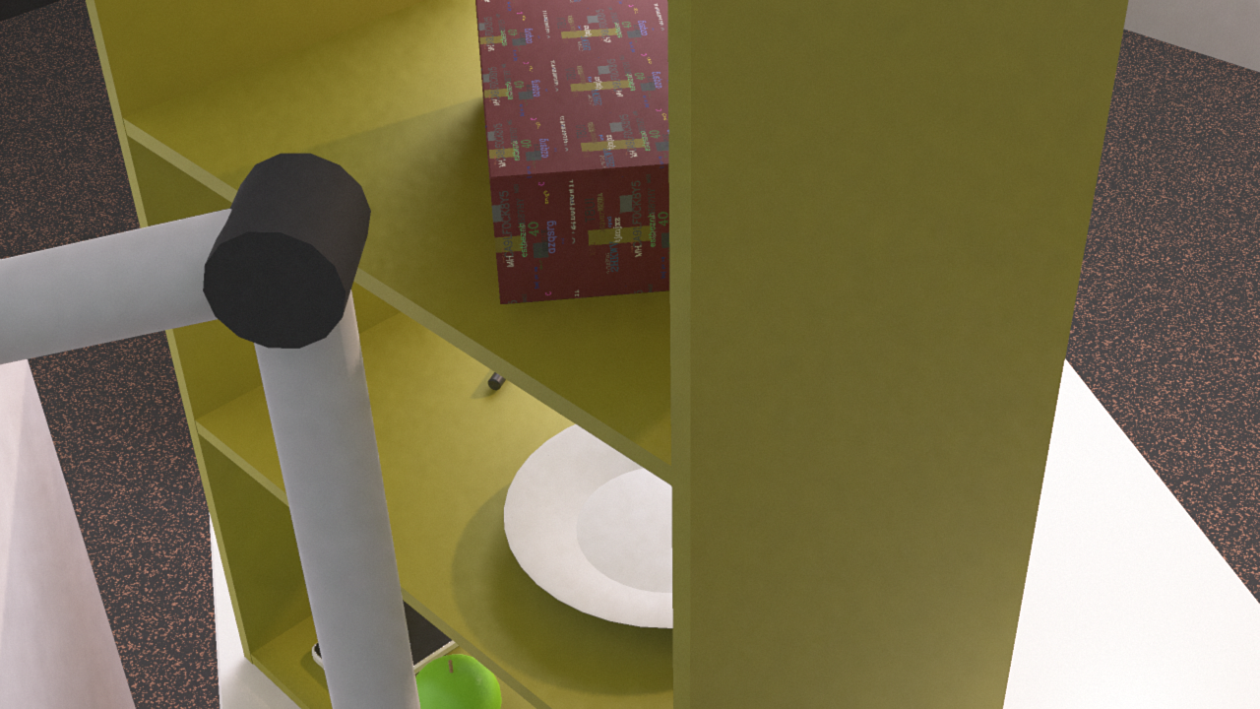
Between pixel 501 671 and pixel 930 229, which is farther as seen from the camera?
pixel 501 671

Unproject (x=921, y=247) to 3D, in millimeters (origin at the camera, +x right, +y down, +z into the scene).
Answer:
(126, -46, 687)

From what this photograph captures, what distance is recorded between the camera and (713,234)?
573mm

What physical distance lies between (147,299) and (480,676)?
0.524m

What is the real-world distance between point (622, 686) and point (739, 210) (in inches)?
13.44

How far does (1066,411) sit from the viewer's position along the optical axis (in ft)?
4.481

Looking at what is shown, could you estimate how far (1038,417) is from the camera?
0.857 metres

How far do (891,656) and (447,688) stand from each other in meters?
0.328

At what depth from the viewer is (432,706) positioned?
1.041 m

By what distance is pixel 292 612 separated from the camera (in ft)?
3.806

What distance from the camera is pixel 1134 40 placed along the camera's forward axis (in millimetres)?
3722

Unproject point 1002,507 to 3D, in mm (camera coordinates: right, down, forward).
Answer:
(206, 84, 875)

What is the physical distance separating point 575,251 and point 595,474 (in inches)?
10.41

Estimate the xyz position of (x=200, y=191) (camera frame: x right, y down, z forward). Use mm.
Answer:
(-256, -97, 945)

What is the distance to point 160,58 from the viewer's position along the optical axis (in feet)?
2.915

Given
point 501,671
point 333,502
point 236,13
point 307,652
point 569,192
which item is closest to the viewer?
point 333,502

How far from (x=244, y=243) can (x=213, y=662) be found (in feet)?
5.819

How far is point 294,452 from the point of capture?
2.094 feet

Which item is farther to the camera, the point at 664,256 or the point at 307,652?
the point at 307,652

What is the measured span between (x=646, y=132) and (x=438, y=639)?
1.774 feet

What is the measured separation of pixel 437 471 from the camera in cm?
97.1

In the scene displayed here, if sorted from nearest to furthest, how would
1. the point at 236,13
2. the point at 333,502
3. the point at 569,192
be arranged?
the point at 333,502 → the point at 569,192 → the point at 236,13

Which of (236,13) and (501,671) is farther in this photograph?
(236,13)
